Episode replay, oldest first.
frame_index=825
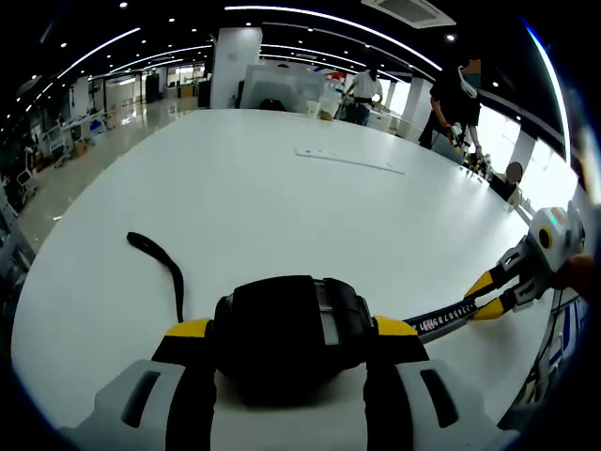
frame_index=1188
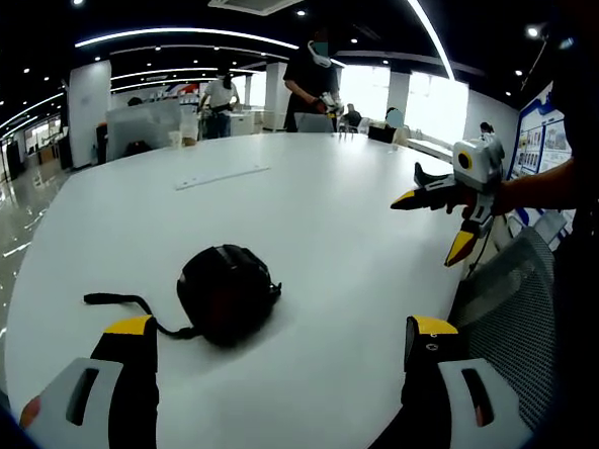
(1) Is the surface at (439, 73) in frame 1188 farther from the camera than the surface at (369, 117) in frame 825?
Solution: yes
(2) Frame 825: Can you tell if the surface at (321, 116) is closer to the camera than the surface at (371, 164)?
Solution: no
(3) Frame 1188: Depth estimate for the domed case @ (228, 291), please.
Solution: approx. 15.9 centimeters
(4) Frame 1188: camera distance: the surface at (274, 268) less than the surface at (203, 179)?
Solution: yes
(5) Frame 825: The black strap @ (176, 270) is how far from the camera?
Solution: approx. 15.7 centimeters
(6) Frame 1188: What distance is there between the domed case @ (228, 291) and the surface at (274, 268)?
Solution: approx. 12.9 centimeters
